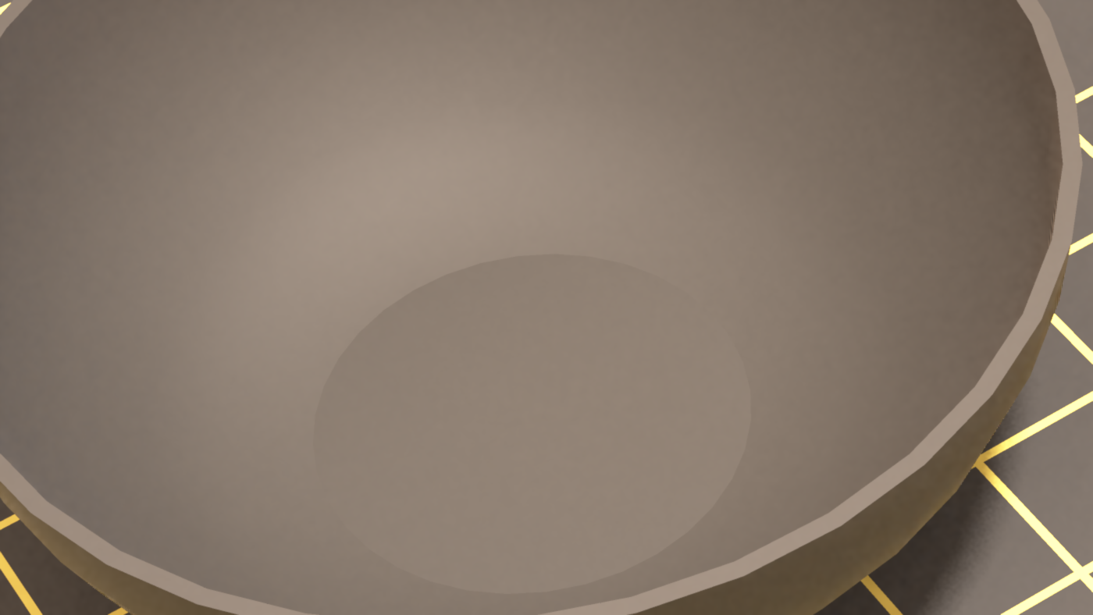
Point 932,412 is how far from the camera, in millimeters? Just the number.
610
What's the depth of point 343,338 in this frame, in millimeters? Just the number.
659
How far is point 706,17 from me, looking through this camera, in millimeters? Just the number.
667
